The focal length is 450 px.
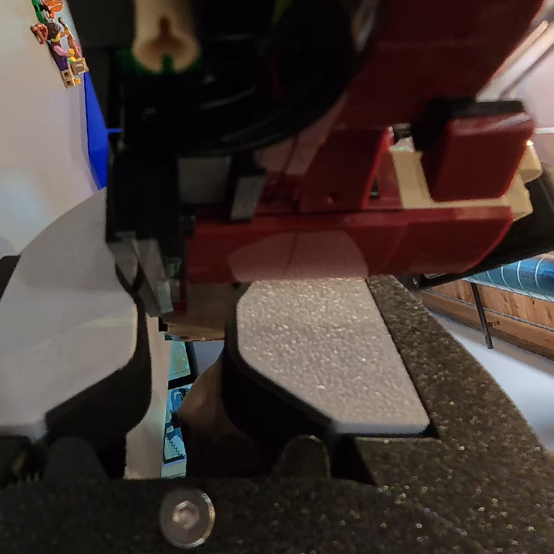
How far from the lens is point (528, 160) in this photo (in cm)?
8.6

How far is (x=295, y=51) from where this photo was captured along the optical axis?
0.051 metres

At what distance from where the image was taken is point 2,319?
73 millimetres

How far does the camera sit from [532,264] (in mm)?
2840

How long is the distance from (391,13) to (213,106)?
0.023 meters

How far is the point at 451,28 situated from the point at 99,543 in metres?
0.069

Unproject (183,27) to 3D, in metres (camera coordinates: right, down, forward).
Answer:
(-0.010, -0.028, 0.046)

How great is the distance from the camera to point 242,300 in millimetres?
85

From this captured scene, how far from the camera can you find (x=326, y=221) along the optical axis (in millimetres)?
75

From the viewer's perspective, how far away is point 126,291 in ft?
0.269

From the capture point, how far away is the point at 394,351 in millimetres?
81

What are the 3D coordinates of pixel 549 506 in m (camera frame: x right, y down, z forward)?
(0.031, 0.026, 0.066)

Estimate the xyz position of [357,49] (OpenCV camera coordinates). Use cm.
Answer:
(0.9, -2.6, 5.0)

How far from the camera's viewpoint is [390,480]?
0.065 meters
